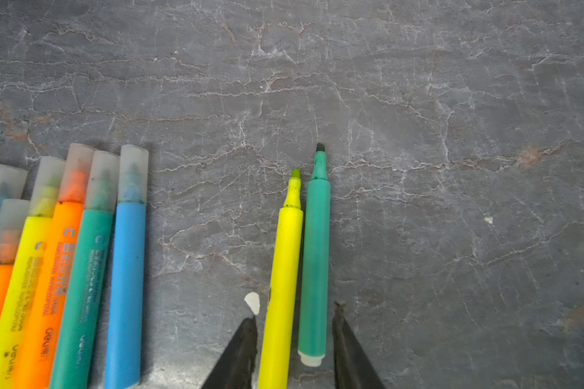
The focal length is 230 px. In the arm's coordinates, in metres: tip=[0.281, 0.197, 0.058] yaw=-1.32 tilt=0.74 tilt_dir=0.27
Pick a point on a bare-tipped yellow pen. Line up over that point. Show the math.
Bare-tipped yellow pen: at (275, 352)
Spot straight below the gripper: (290, 314)
Offset right in the image ≈ -0.009 m
Offset up in the image ≈ -0.017 m
Image right, in the arm's axes = (cos(yaw), sin(yaw)) = (cos(-1.32), sin(-1.32)) = (0.248, -0.969)
Image up, in the arm's axes = (-sin(yaw), cos(yaw)) = (0.969, 0.248)
Move = offset right × image right + offset up × image up = -0.009 × (0.248, -0.969) + (-0.017) × (0.969, 0.248) = (-0.019, 0.005) m
Target = tip + move = (0.281, 0.197) + (-0.019, 0.005) = (0.262, 0.202) m
Distance to move = √((-0.019)² + 0.005²) = 0.01965 m
Already lined up (within 0.02 m)? 0.01965 < 0.02, so yes
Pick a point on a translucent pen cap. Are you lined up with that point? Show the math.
Translucent pen cap: at (133, 178)
Spot straight below the gripper: (290, 314)
Offset right in the image ≈ -0.097 m
Offset up in the image ≈ 0.073 m
Image right, in the arm's axes = (cos(yaw), sin(yaw)) = (cos(-1.32), sin(-1.32)) = (0.248, -0.969)
Image up, in the arm's axes = (-sin(yaw), cos(yaw)) = (0.969, 0.248)
Move = offset right × image right + offset up × image up = -0.097 × (0.248, -0.969) + 0.073 × (0.969, 0.248) = (0.047, 0.112) m
Target = tip + move = (0.281, 0.197) + (0.047, 0.112) = (0.328, 0.309) m
Distance to move = √(0.047² + 0.112²) = 0.121 m
Lined up (within 0.02 m)? 0.121 ≥ 0.02, so no
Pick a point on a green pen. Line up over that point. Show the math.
Green pen: at (312, 332)
Spot straight below the gripper: (290, 314)
Offset right in the image ≈ 0.011 m
Offset up in the image ≈ -0.008 m
Image right, in the arm's axes = (cos(yaw), sin(yaw)) = (cos(-1.32), sin(-1.32)) = (0.248, -0.969)
Image up, in the arm's axes = (-sin(yaw), cos(yaw)) = (0.969, 0.248)
Move = offset right × image right + offset up × image up = 0.011 × (0.248, -0.969) + (-0.008) × (0.969, 0.248) = (-0.005, -0.013) m
Target = tip + move = (0.281, 0.197) + (-0.005, -0.013) = (0.276, 0.184) m
Distance to move = √((-0.005)² + (-0.013)²) = 0.014 m
Already lined up (within 0.02 m)? 0.014 < 0.02, so yes
